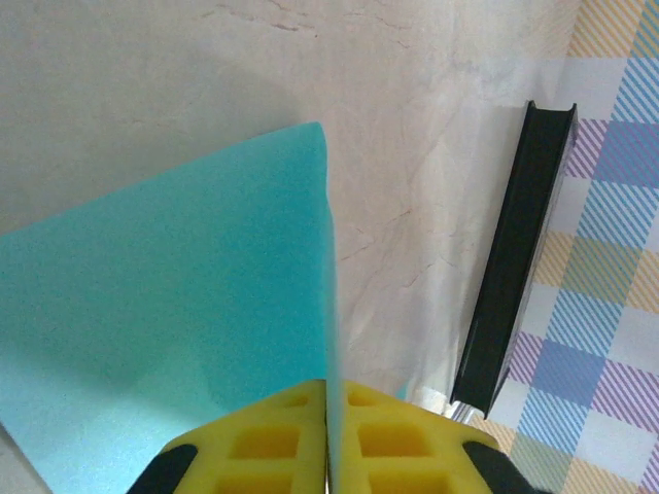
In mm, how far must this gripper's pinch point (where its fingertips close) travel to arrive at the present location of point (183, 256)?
48

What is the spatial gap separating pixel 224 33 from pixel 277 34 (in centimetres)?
1.8

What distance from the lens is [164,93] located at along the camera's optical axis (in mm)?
83

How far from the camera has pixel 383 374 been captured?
248mm

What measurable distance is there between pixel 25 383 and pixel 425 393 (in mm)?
339

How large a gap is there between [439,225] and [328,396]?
205mm

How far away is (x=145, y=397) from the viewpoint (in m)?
0.100

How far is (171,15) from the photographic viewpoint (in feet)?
0.260

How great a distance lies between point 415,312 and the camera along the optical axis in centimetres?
26.9

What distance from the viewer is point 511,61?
0.317 metres

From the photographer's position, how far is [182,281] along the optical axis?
100mm

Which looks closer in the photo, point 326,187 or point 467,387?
point 326,187

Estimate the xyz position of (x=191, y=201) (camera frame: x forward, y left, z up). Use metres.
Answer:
(0.096, 0.031, 0.011)

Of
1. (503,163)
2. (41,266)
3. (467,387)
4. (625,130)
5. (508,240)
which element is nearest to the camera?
(41,266)

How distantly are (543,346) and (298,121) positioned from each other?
0.686m

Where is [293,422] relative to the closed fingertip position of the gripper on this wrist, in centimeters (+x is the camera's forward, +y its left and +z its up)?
(-2.2, 0.6, 0.4)

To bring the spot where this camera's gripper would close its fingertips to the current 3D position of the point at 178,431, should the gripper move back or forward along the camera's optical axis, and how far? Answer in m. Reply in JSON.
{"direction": "forward", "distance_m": 0.020}

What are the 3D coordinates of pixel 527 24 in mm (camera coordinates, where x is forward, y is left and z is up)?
(333, -170, 187)

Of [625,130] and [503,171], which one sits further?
[625,130]

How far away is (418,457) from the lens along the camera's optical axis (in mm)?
60

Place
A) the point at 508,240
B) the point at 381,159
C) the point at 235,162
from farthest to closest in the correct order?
the point at 508,240
the point at 381,159
the point at 235,162

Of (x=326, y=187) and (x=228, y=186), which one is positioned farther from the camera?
(x=326, y=187)

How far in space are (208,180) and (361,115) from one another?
0.074 meters

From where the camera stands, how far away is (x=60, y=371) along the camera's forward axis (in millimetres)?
80

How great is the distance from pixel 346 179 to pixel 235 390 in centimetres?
8.3

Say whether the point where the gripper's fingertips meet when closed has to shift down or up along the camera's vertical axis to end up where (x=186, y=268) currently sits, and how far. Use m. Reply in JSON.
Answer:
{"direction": "up", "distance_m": 0.030}

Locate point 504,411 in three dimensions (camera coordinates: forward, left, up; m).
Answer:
(0.706, -0.318, -0.287)
